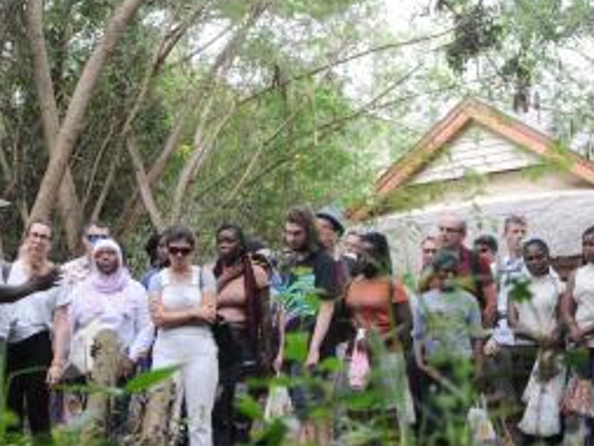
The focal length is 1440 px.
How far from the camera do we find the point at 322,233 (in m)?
10.5

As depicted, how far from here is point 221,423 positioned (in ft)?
35.0

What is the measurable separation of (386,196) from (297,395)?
57.6 feet

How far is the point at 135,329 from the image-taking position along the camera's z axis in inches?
411

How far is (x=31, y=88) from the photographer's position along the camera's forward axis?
19.9m

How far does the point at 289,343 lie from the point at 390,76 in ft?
74.4

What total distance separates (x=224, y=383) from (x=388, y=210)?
17123 millimetres

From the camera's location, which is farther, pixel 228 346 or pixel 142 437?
pixel 228 346

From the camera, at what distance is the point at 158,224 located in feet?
65.4

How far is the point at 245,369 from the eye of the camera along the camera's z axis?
973 centimetres

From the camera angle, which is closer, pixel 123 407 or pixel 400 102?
pixel 123 407

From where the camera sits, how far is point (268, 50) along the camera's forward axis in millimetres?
23240

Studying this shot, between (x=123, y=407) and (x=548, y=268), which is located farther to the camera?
(x=548, y=268)

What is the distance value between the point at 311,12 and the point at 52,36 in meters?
4.53

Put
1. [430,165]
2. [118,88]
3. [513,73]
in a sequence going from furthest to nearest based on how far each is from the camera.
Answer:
[430,165]
[118,88]
[513,73]

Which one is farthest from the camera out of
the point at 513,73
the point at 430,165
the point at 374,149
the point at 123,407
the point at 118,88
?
the point at 374,149

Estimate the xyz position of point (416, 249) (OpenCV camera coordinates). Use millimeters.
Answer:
(1988, 449, 23896)

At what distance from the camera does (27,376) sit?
8.67m

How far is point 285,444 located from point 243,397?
0.18 meters

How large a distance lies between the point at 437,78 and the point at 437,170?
470 cm

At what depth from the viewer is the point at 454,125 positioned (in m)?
27.6

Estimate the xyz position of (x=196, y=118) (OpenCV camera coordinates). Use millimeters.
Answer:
(-1683, -1737, 24293)

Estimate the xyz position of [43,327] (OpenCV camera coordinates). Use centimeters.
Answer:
(-162, 67, 921)
